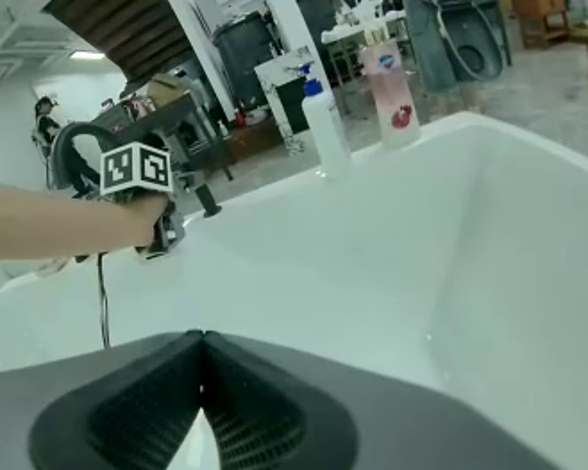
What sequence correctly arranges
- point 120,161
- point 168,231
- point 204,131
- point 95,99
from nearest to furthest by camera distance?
1. point 120,161
2. point 168,231
3. point 204,131
4. point 95,99

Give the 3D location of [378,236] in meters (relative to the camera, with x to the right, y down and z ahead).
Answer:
(0.147, 0.004, 0.490)

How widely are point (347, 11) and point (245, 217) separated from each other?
276.2 cm

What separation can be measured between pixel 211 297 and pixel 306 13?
279.3cm

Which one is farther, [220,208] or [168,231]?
[220,208]

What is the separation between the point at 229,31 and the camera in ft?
7.04

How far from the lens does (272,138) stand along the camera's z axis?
8.476 feet

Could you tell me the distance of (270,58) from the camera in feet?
7.72

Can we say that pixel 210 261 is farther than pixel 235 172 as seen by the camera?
No

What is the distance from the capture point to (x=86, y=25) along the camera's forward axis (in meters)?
2.12

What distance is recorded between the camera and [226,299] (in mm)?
550

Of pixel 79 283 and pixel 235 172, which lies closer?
pixel 79 283

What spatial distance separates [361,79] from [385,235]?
8.400ft

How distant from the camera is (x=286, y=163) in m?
2.19

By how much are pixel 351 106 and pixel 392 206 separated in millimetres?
2563

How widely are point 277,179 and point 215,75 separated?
140.6cm

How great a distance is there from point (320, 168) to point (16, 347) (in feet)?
3.41

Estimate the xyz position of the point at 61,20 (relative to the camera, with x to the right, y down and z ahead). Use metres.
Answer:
(-2.598, -2.626, 1.818)

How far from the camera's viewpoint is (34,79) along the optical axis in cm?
246.2

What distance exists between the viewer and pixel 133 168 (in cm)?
29.7

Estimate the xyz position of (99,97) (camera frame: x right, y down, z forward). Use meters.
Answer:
(-3.824, -2.842, 4.071)

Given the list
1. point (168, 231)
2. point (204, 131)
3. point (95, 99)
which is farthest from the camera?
point (95, 99)

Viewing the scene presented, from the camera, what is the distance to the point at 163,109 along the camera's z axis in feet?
6.09
